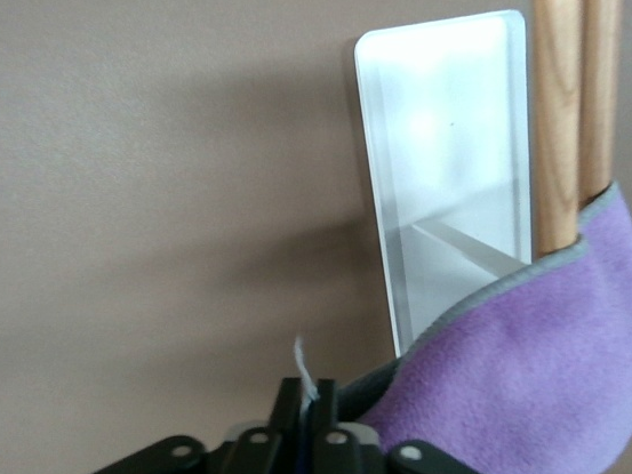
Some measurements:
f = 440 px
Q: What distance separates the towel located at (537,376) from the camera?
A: Around 165 mm.
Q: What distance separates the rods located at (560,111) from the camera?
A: Around 151 mm.
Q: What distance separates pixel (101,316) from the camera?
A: Around 277 mm.
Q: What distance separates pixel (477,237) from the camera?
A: Around 302 mm.
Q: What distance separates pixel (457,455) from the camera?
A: Around 152 mm.
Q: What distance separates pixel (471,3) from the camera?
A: Around 264 mm.
